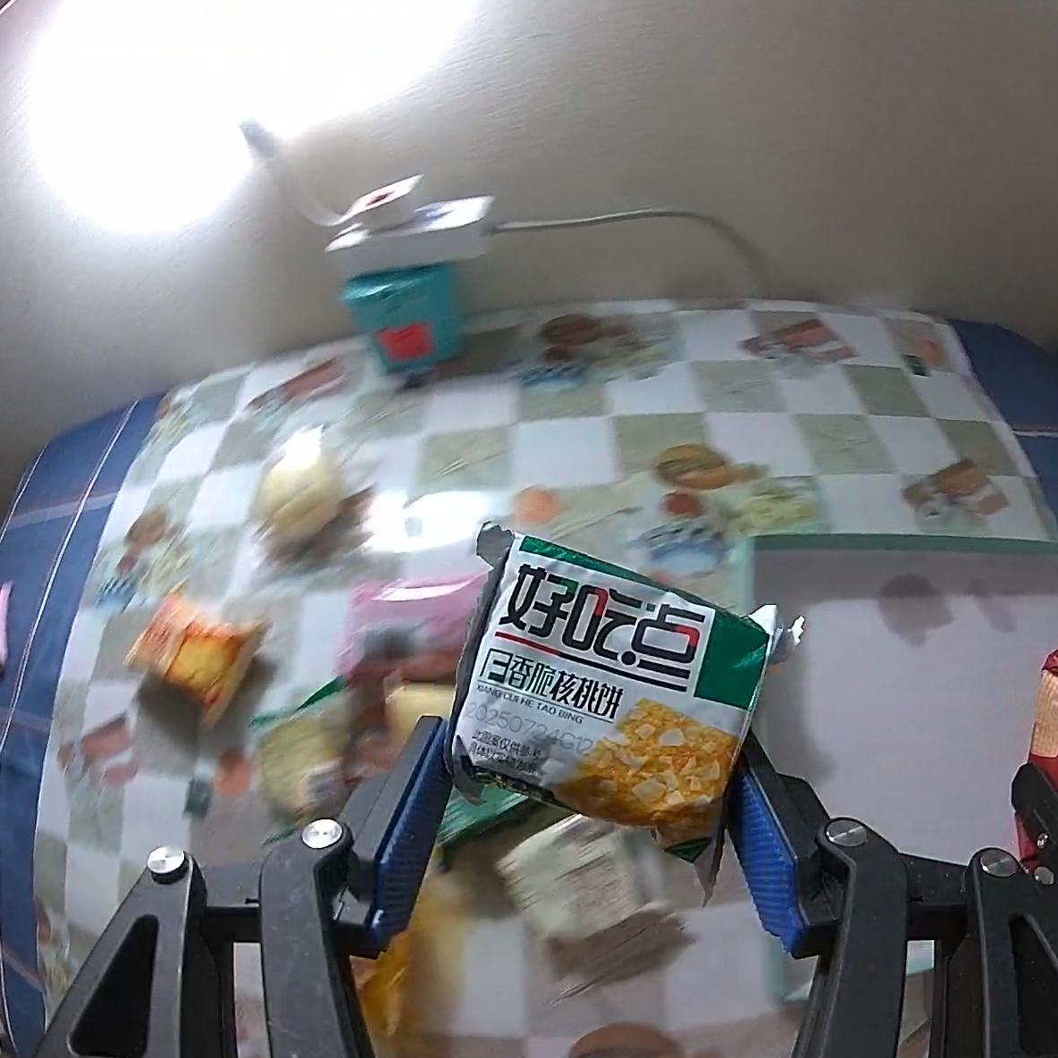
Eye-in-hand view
[request] How far should the jaws open to grab the green-and-white walnut biscuit packet near column 606, row 671? No need to be exact.
[reply] 57 millimetres
[request] At what distance from the camera does the orange packet near column 192, row 657 appear? No need to be exact.
[reply] 259 millimetres
[request] What distance separates the green-and-white walnut biscuit packet near column 606, row 671 from the orange packet near column 192, row 657? No need to be exact.
[reply] 276 millimetres
[request] Quick one: the white power strip or the green-and-white walnut biscuit packet near column 606, row 671, which is farther out from the camera?
[reply] the white power strip
